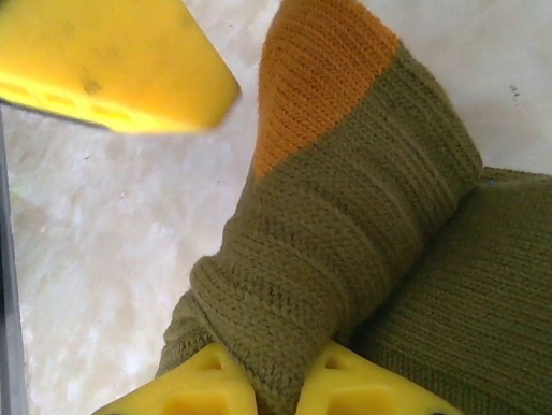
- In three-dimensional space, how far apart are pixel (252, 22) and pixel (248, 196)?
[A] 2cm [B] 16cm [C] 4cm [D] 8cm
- B
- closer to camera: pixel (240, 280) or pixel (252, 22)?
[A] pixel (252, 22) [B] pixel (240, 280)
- B
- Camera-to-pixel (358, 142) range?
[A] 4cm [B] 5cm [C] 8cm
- C
